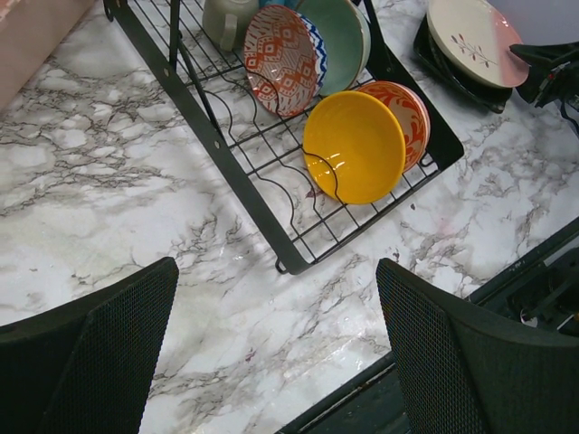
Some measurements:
(1) Let me check the distance from the point at x=384, y=162 to the olive mug at pixel x=227, y=18. Use cm. A rough figure will do. Tell me briefly.
Solution: Just about 24 cm.
(2) Estimate, in the real 3D scene, the distance from the point at x=80, y=87 to the point at x=89, y=259. Use cm. A rough figure will do. Tell me briefly.
Solution: Best guess: 20 cm.
(3) How far is the olive mug at pixel x=227, y=18 from me, looking through this camera in cm? A rough figure will do. Tell me briefly.
Solution: Roughly 39 cm from the viewpoint.
(4) From the camera's viewpoint, is the point at x=190, y=145 closer in than the point at x=89, y=259?
Solution: no
(5) Range to the point at x=394, y=252 in cm? A rough figure will do. Answer in a sentence.
Solution: It's about 45 cm away.
(6) Calculate the distance from the point at x=190, y=145 to the point at x=508, y=108. Use cm. A rough figure will do. Answer in a sentence.
Solution: The distance is about 57 cm.
(7) Work out how far the point at x=44, y=179 is from the camera's viewpoint. Use cm. A rough figure will do. Answer in a sentence.
Solution: Its depth is about 35 cm.
